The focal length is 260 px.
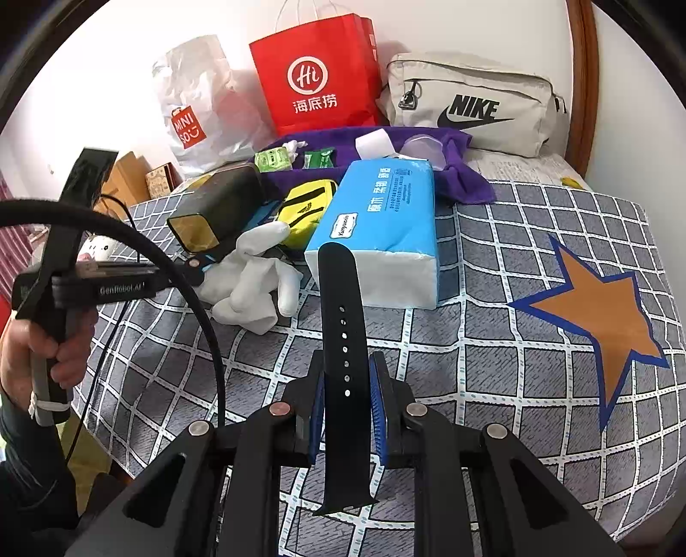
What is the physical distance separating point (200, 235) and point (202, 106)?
35.0cm

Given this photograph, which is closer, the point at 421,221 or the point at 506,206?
the point at 421,221

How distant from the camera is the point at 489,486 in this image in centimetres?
4.8

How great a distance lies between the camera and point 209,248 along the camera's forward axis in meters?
0.286

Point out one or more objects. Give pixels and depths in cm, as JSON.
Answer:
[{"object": "black watch strap", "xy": [343, 342], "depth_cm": 11.8}]

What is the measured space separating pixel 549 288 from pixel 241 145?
0.594 m

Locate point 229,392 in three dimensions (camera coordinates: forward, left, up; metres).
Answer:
(0.173, 0.089, -0.075)

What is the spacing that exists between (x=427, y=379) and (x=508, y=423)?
0.061 m

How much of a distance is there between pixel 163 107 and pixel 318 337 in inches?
24.07

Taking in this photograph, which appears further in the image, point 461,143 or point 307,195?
point 461,143

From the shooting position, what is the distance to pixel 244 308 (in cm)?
19.1

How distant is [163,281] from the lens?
6.22 inches

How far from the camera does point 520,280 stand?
0.624ft

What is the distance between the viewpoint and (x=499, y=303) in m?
0.178

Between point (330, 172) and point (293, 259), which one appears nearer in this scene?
point (293, 259)

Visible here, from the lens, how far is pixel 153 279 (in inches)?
5.60

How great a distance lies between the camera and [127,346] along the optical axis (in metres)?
0.205

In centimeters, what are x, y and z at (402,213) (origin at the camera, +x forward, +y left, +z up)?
(17.6, -3.8, 5.4)
